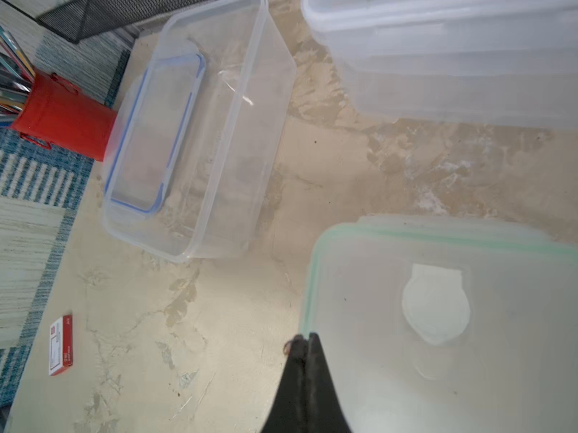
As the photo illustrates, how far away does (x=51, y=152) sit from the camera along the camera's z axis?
0.516 m

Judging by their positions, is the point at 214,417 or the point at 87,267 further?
the point at 87,267

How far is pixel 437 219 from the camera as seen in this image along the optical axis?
7.89 inches

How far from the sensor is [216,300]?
0.294 meters

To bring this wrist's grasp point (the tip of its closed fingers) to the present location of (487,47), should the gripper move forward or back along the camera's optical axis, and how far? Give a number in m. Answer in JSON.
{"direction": "forward", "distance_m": 0.024}

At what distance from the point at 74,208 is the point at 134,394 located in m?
0.426

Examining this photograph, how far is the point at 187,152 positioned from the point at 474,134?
366mm

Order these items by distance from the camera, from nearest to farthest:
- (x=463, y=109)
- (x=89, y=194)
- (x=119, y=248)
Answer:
(x=463, y=109), (x=119, y=248), (x=89, y=194)

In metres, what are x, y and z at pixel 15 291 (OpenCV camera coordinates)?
(-0.523, 0.135, 0.507)

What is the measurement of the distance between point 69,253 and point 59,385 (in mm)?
199

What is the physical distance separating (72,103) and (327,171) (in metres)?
0.438

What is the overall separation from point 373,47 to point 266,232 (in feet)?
0.645

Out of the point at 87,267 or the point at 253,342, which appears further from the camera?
the point at 87,267

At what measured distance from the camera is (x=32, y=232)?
511 millimetres

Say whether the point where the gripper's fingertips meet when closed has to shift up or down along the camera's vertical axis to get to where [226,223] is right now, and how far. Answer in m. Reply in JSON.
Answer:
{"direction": "up", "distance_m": 0.043}

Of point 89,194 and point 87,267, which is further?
point 89,194

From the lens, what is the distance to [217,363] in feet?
0.898

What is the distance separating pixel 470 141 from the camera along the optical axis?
0.200 m

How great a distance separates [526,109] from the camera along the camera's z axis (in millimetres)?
164

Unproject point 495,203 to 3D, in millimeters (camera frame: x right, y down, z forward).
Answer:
(164, -10, 183)

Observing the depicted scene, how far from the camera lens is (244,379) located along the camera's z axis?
0.255 m

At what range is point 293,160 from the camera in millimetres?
283

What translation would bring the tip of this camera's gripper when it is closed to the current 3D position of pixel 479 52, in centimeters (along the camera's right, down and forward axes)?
(9.9, -13.5, 3.3)

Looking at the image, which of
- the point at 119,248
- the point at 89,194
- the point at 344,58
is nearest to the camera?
the point at 344,58

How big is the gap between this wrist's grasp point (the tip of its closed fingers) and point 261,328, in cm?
17.8

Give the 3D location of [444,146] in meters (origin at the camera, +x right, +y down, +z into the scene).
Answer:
(0.140, -0.059, 0.209)

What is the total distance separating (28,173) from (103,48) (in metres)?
0.283
